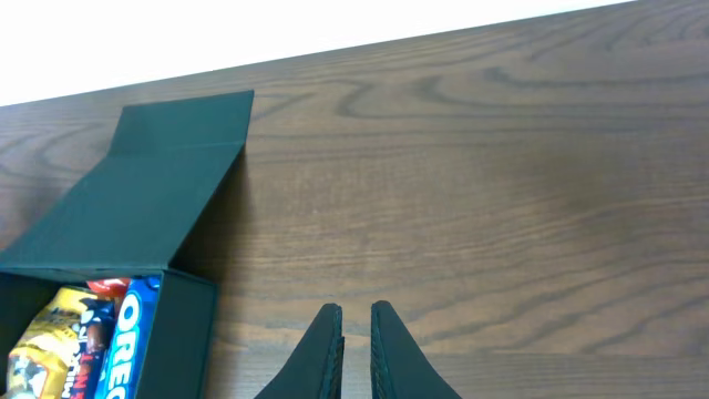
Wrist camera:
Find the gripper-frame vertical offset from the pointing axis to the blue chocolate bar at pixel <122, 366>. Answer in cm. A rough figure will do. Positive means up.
-16
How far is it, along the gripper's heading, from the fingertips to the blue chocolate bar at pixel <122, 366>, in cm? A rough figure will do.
12
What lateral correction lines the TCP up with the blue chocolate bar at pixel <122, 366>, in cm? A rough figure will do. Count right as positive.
-18
